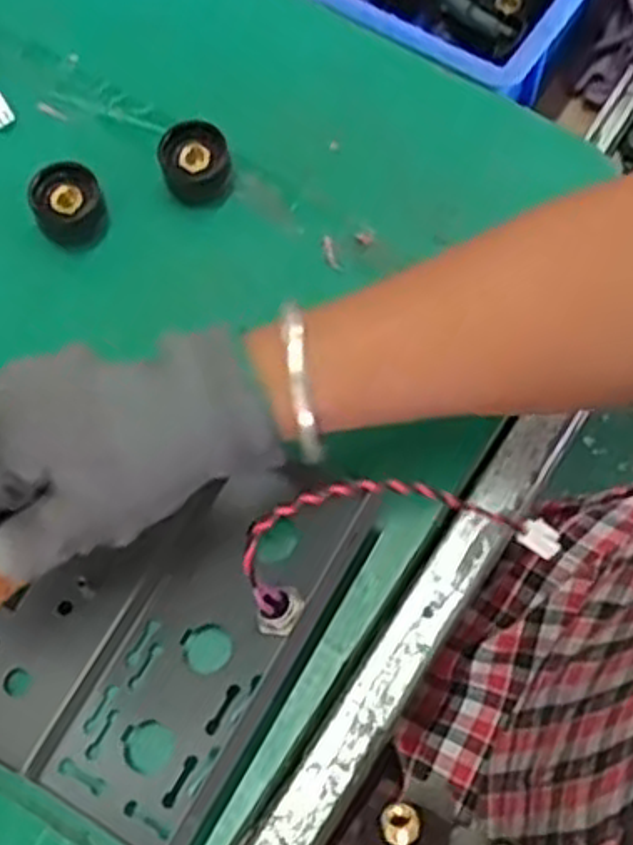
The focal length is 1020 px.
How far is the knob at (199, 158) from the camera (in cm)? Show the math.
Edge pixels: (195, 119), (195, 209)
Physical span ≈ 4.0 cm
Span in pixels = 209 − 119 = 90 px
Distance from the camera = focal length × physical span ÷ span in pixels = 1020 × 4.0 ÷ 90 = 45.3 cm
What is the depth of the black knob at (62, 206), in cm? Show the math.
Edge pixels: (67, 161), (67, 250)
Physical span ≈ 3.9 cm
Span in pixels = 250 − 161 = 89 px
Distance from the camera = focal length × physical span ÷ span in pixels = 1020 × 3.9 ÷ 89 = 44.7 cm
